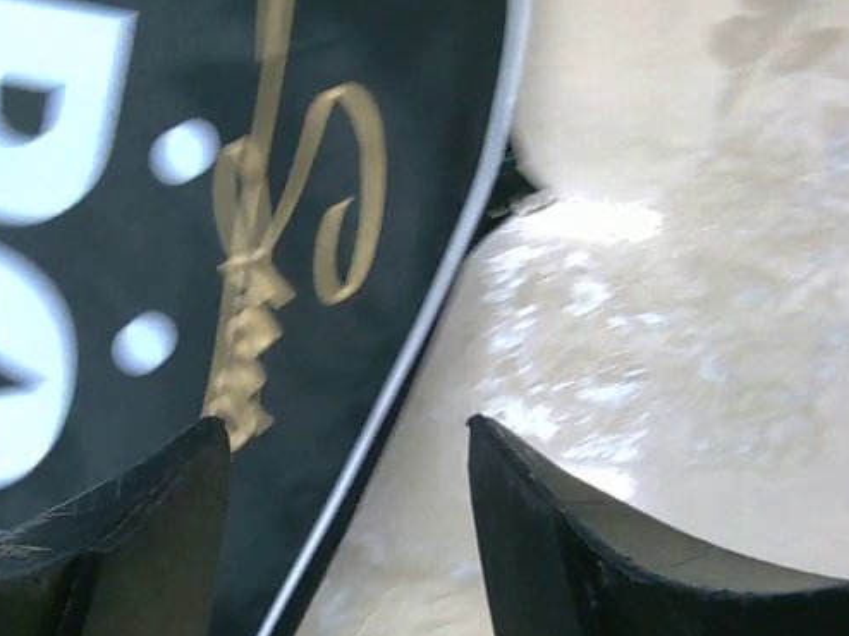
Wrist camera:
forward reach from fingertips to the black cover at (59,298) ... 8.4 centimeters
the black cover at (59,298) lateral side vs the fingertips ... left
